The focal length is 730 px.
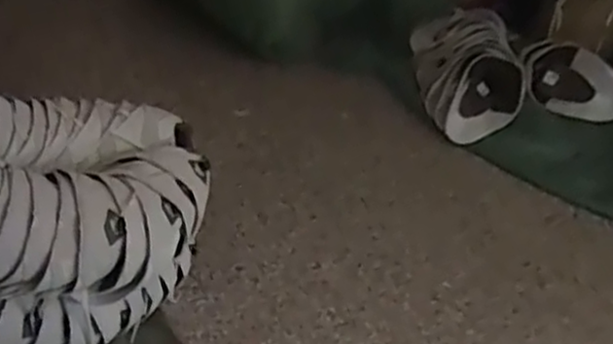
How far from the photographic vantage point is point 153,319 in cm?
106.2

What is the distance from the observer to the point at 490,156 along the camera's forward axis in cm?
164.7

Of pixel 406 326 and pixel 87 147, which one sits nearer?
pixel 87 147

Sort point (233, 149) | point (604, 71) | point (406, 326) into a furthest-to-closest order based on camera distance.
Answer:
1. point (604, 71)
2. point (233, 149)
3. point (406, 326)

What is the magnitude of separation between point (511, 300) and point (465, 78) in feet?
1.99

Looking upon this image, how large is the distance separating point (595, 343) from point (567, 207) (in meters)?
0.37

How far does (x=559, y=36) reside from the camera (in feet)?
6.15

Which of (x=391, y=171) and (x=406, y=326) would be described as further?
(x=391, y=171)

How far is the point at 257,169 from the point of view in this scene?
1.47 meters

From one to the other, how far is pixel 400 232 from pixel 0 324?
732 millimetres

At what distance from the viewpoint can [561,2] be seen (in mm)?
1839

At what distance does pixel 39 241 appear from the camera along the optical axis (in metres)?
0.84

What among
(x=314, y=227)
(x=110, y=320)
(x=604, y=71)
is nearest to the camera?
(x=110, y=320)

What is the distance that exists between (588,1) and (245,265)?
110.6cm

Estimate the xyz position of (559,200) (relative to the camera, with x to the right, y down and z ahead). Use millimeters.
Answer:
(484, 58, 1543)

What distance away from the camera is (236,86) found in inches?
65.17

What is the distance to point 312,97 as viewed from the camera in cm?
171.2

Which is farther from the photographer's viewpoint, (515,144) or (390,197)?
(515,144)

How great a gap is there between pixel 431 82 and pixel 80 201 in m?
1.09

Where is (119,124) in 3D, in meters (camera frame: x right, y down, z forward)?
(-0.276, -0.069, 1.045)

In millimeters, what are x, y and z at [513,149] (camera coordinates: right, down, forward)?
(430, -47, 1671)

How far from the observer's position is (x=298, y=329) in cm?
111.4

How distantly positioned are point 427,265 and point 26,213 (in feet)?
2.37
